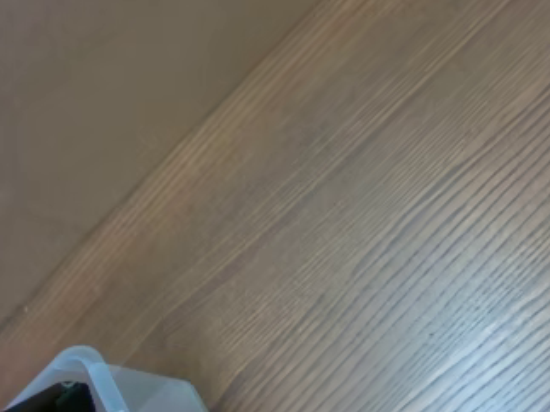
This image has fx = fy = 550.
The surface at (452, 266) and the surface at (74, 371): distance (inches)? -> My estimate is 12.2 inches.
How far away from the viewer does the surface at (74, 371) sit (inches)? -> Maybe 17.3 inches.
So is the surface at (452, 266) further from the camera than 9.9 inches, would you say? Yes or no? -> yes
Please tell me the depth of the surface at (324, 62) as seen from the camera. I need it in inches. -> Estimated at 22.9 inches.
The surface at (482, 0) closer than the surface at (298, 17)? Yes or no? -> yes
